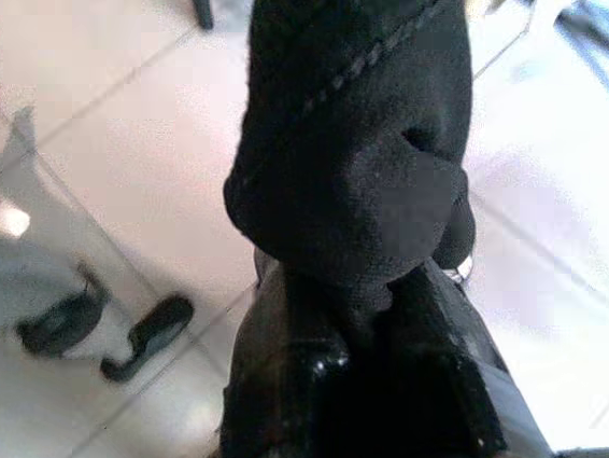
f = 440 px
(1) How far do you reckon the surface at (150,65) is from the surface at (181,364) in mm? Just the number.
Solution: 605
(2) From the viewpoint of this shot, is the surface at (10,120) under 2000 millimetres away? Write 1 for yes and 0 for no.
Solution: 1
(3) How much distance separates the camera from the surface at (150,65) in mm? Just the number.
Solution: 891
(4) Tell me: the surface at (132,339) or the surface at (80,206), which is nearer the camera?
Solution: surface at (132,339)
